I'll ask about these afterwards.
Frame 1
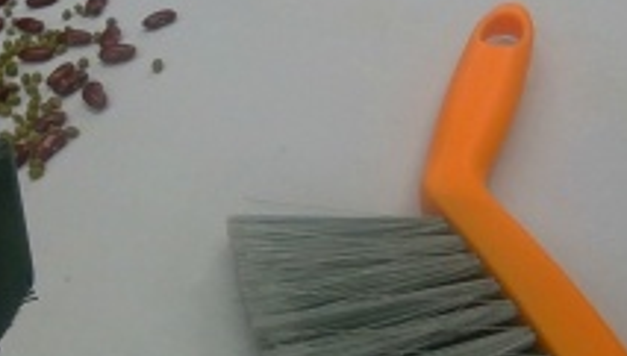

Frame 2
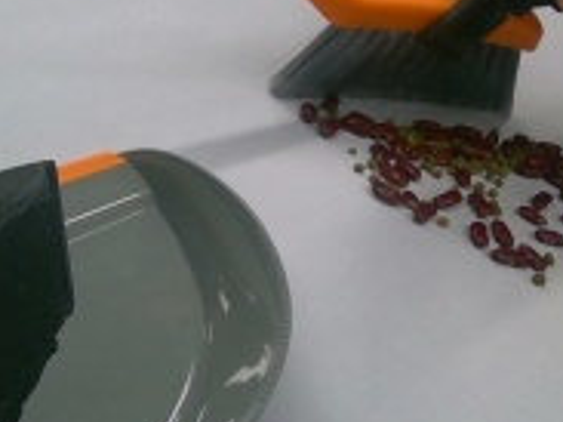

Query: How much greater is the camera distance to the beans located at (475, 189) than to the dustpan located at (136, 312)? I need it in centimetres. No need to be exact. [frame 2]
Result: 9
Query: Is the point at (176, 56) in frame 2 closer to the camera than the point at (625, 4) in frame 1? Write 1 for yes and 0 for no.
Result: 0
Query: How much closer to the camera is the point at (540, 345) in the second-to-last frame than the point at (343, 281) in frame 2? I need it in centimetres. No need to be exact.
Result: 10
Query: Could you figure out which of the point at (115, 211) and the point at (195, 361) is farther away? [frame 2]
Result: point at (115, 211)
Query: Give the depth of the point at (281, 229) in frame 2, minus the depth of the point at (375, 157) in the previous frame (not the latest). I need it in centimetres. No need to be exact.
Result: 5
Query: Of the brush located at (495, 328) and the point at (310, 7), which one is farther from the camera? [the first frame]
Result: point at (310, 7)
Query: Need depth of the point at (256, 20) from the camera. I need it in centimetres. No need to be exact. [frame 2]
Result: 43
